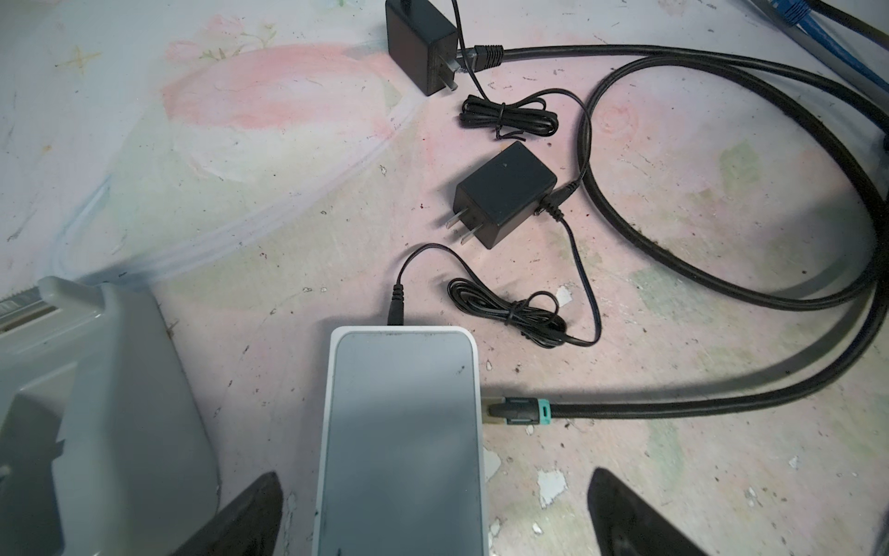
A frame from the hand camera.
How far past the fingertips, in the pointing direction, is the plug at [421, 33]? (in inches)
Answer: 7.5
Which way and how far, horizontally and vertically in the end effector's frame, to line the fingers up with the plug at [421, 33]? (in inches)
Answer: 0.2 to the left / 5.6 up
